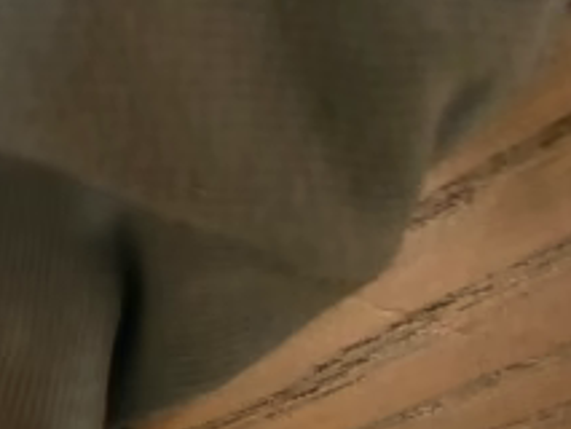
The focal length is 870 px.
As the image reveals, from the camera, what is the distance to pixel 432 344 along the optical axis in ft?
0.290

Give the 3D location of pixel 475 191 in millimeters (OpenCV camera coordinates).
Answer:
(15, -2, 77)

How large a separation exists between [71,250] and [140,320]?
0.010 meters

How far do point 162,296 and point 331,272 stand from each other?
0.59 inches

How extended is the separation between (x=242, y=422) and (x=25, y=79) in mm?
48

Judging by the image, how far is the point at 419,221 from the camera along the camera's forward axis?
7.9cm

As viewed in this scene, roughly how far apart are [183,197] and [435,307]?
0.090ft

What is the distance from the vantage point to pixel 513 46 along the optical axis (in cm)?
6.7

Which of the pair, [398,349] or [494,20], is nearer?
[494,20]

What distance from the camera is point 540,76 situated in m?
0.071

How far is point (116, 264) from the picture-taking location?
0.251 feet

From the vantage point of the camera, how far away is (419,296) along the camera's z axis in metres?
0.084

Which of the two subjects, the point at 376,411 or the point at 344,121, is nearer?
the point at 344,121

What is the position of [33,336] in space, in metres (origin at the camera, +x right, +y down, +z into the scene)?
(-0.022, 0.011, 0.076)

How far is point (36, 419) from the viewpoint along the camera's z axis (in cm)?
7.8

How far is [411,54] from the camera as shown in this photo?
2.59 inches

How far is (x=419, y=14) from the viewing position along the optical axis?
6.4 cm

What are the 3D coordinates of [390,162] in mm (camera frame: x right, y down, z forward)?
(8, -4, 72)

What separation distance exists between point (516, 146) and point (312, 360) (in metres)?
0.029
